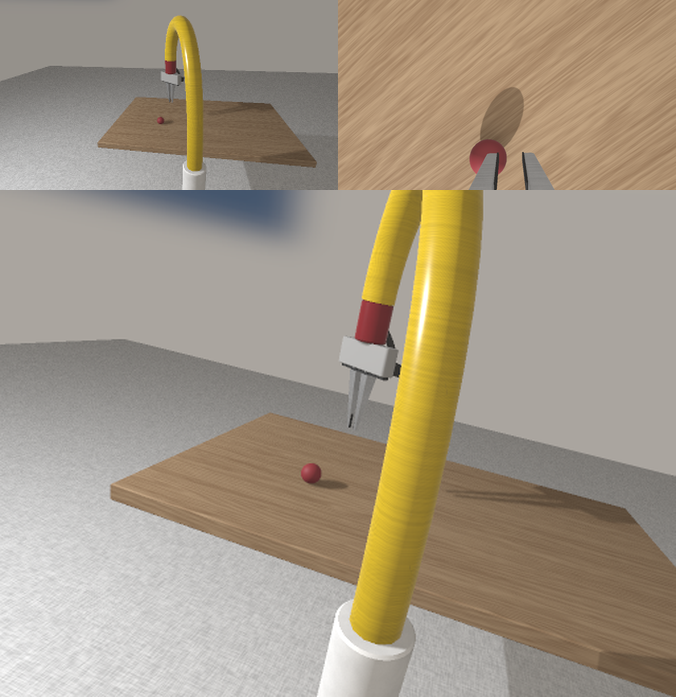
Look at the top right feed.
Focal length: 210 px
Input: How far laterally do the gripper fingers have to travel to be aligned with the ball?
Output: Left by 2.4 cm
Input: How far must you still advance to be level with the ball?
Output: ~8.7 cm
